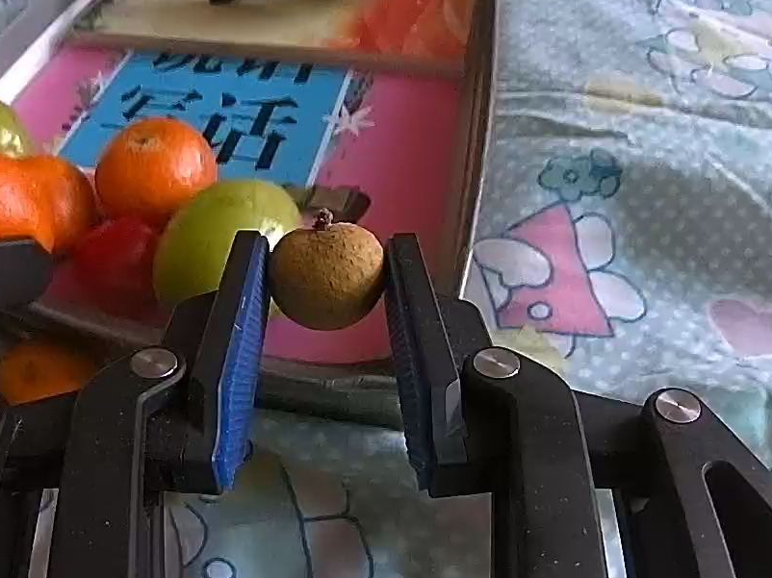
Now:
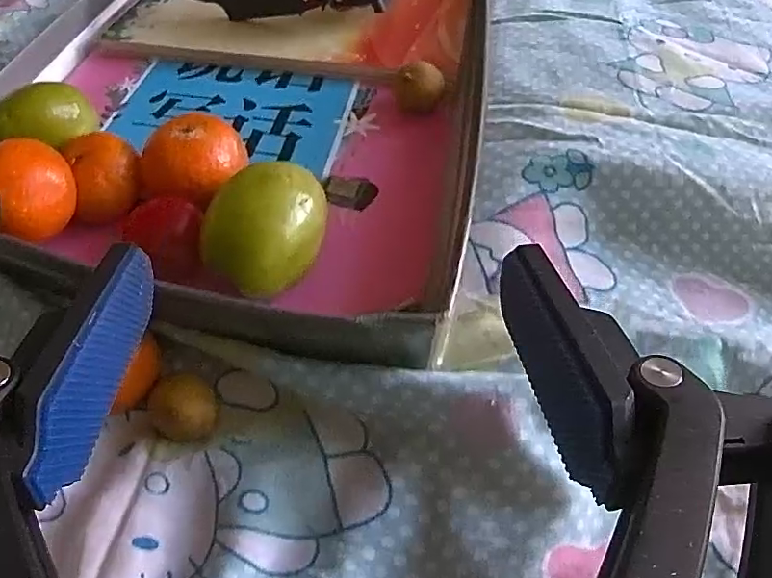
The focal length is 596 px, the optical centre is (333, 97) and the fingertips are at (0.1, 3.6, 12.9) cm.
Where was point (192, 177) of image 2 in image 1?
[143, 197]
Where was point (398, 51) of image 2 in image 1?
[398, 32]
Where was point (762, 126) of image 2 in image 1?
out of view
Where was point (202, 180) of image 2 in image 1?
[155, 200]
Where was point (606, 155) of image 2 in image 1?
[637, 155]
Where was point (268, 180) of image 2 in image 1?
[227, 203]
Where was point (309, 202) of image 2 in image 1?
[277, 229]
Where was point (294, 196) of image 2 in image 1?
[257, 222]
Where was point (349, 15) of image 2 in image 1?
out of view
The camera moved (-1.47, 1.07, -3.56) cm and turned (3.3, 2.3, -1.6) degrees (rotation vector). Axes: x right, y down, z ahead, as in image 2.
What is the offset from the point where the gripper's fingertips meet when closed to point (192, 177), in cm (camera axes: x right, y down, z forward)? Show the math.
In image 1: (143, 197)
Lens distortion: small
Without the rotation = (143, 197) rotated by (-3.3, -2.3, 1.6) degrees = (111, 228)
Parallax in x = 111 - 192 = -81 px
Pixels from centre = 111 - 333 = -222 px
Depth = (focal length * move right - pixels from centre * move ahead) / parallax = (596 * (-1.47) - (-222) * (-3.56)) / (-81) = (-876.12 - 790.32) / (-81) = -1666.44 / (-81) = 20.6 cm
Right of the camera = (x - centre x) * depth / focal length = (192 - 333) * 20.6 / 596 = -4.9 cm
Down from the camera = (y - centre y) * depth / focal length = (177 - 97) * 20.6 / 596 = 2.8 cm
From the fingertips = (right, down, depth) - fingertips = (-4.9, 2.8, 20.6) - (0.1, 3.6, 12.9) = (-5.0, -0.8, 7.7) cm
Would closing now pinch that exact spot? no
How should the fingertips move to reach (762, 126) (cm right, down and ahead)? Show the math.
In image 1: out of view, so can't triangulate
Estimated depth ≈ 24.3 cm
Right of the camera ≈ 21.7 cm
Down from the camera ≈ 1.5 cm
From the fingertips = (right, down, depth) - fingertips = (21.7, 1.5, 24.3) - (0.1, 3.6, 12.9) = (21.6, -2.1, 11.4) cm
Would closing now pinch that exact spot? no
